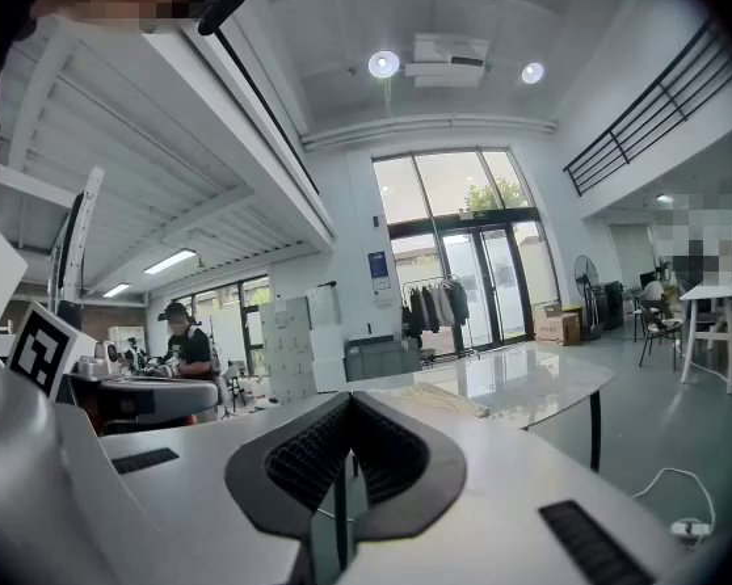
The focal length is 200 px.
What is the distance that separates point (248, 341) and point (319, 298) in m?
2.135

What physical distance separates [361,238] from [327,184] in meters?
1.392

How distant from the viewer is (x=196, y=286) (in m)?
3.729

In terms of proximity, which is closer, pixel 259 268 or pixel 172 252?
pixel 172 252

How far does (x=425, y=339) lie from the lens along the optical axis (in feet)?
11.693

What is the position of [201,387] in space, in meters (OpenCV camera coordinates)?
(-0.141, 0.082, 0.128)

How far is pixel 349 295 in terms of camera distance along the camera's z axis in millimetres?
3389

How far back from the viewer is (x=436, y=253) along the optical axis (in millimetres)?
3669

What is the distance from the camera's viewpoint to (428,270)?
363.6 centimetres

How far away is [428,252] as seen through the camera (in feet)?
12.090

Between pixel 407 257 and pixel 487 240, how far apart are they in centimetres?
169.9

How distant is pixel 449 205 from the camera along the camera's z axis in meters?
3.748

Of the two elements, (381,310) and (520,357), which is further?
(381,310)

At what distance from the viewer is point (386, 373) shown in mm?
2764

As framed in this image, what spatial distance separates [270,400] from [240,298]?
2.282 m

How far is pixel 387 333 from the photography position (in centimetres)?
327.1

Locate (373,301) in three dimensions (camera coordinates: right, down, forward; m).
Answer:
(0.122, 0.146, 3.350)

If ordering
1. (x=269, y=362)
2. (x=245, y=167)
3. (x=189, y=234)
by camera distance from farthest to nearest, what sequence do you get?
1. (x=269, y=362)
2. (x=189, y=234)
3. (x=245, y=167)

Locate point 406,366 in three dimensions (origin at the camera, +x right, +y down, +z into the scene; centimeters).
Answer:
(58.7, 107.2, 275.1)

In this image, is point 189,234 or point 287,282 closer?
point 189,234

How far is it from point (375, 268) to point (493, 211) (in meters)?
2.797

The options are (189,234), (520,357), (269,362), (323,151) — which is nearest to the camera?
(520,357)

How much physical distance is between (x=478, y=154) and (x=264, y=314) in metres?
5.698
